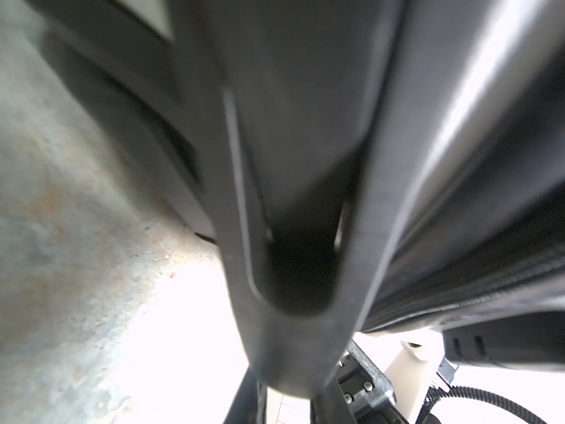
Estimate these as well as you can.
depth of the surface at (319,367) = 5.9 cm.
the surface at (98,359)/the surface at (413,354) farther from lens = The surface at (413,354).
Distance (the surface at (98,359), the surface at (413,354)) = 26.8 cm.
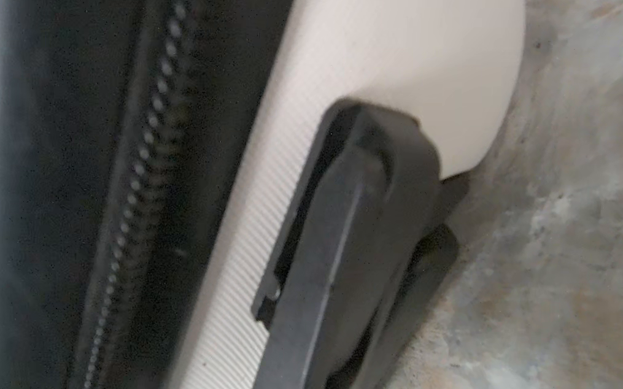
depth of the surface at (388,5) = 7.2 cm.
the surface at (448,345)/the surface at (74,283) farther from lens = The surface at (448,345).
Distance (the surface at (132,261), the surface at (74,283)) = 1.0 cm.
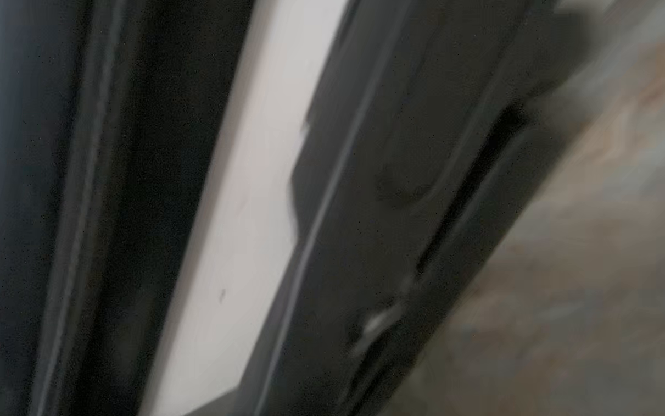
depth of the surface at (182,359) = 7.6 cm.
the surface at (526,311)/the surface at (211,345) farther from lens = The surface at (526,311).
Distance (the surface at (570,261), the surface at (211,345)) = 8.6 cm.
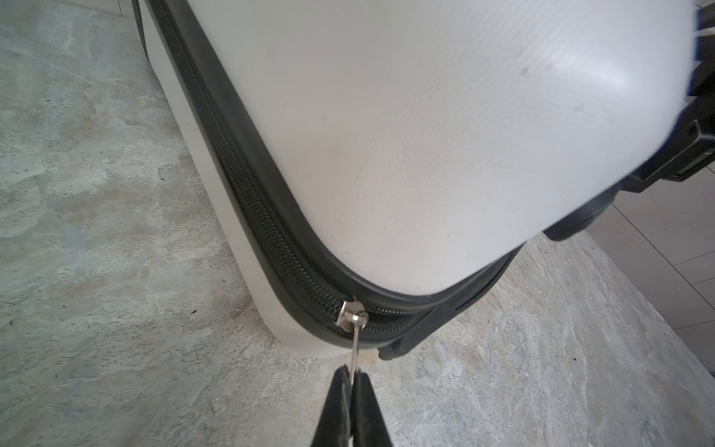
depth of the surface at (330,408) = 7.0 cm.
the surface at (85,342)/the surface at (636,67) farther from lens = The surface at (85,342).
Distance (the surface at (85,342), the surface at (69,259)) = 5.7 cm.
